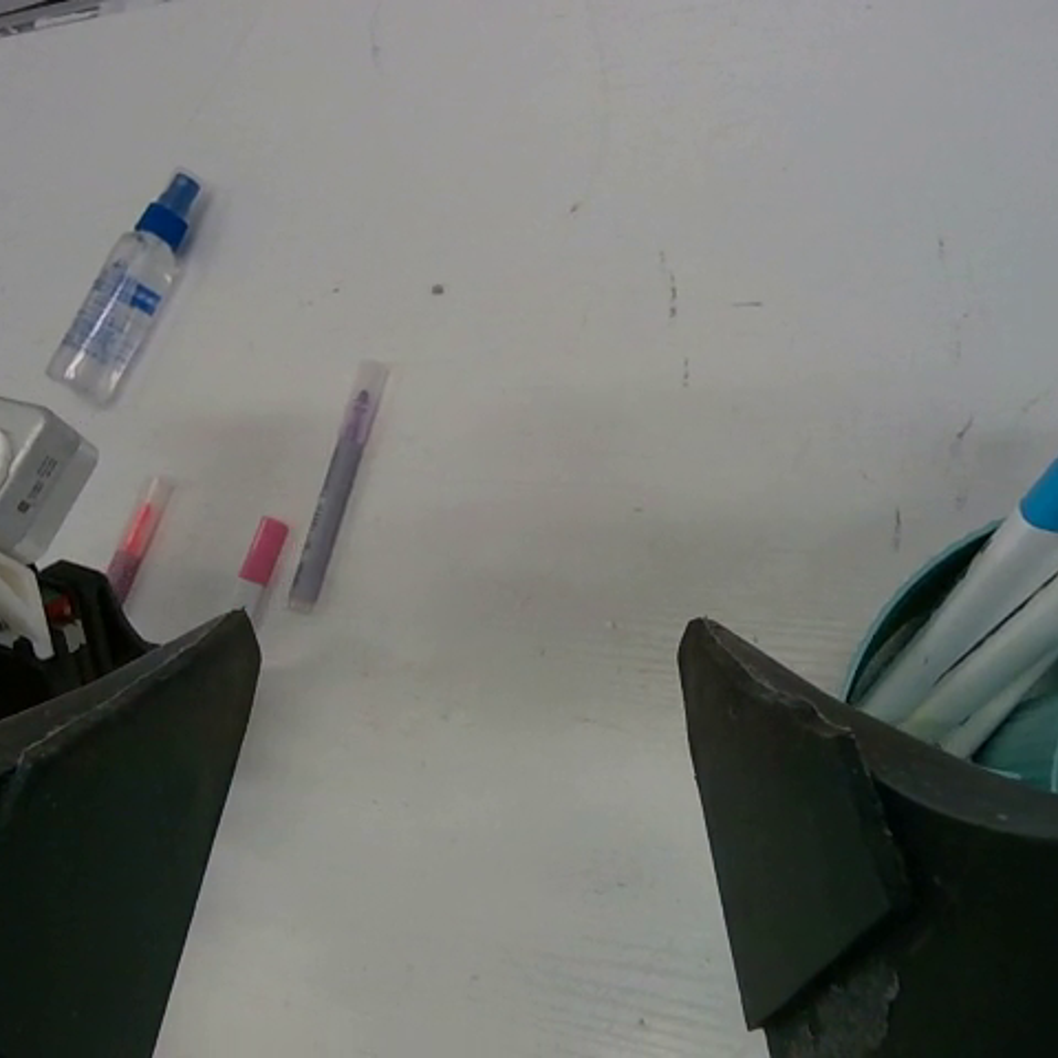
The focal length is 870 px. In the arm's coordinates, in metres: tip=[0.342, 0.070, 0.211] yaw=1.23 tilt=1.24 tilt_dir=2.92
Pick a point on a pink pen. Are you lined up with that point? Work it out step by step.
Pink pen: pixel (261, 560)
Spot straight below the gripper: (651, 746)
Error right in the image: about -0.172 m
Error up in the image: about 0.087 m
Image right, in the arm's axes = (cos(yaw), sin(yaw)) = (cos(1.23), sin(1.23)) = (0.334, 0.942)
Image up, in the arm's axes = (-sin(yaw), cos(yaw)) = (-0.942, 0.334)
Move = error right * image right + error up * image up = -0.172 * (0.334, 0.942) + 0.087 * (-0.942, 0.334) = (-0.139, -0.133) m
New position = tip + move = (0.342, 0.070) + (-0.139, -0.133) = (0.203, -0.063) m
Length of the move = sqrt((-0.139)^2 + (-0.133)^2) = 0.192 m
Lined up (within 0.02 m)? 0.192 >= 0.02, so no
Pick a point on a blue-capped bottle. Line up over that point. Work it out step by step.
Blue-capped bottle: pixel (122, 307)
Spot straight below the gripper: (651, 746)
Error right in the image: about -0.257 m
Error up in the image: about 0.226 m
Image right, in the arm's axes = (cos(yaw), sin(yaw)) = (cos(1.23), sin(1.23)) = (0.334, 0.942)
Image up, in the arm's axes = (-sin(yaw), cos(yaw)) = (-0.942, 0.334)
Move = error right * image right + error up * image up = -0.257 * (0.334, 0.942) + 0.226 * (-0.942, 0.334) = (-0.299, -0.167) m
New position = tip + move = (0.342, 0.070) + (-0.299, -0.167) = (0.043, -0.097) m
Length of the move = sqrt((-0.299)^2 + (-0.167)^2) = 0.342 m
Lined up before the move (within 0.02 m)? 0.342 >= 0.02, so no
